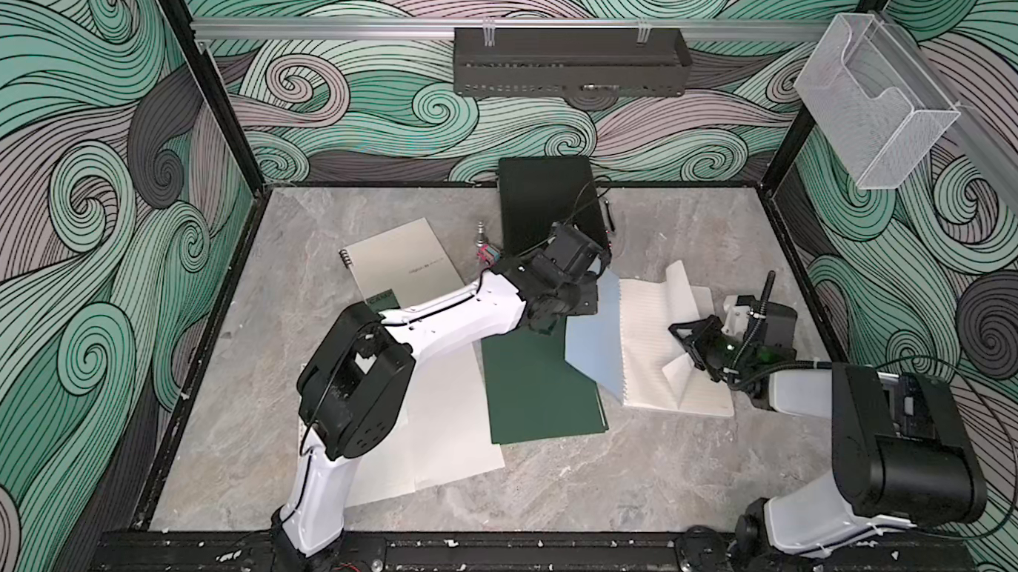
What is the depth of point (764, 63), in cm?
105.3
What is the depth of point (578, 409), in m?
0.901
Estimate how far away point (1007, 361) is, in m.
0.710
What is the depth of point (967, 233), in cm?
76.6
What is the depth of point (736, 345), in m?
0.823
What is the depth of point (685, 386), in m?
0.883
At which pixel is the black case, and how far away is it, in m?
(537, 193), 1.166 m
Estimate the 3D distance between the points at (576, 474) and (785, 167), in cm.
82.9
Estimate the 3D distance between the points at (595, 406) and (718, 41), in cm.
71.0
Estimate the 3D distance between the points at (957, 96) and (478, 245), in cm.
80.8
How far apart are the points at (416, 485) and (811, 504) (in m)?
0.524
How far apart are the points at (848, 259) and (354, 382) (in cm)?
95.1
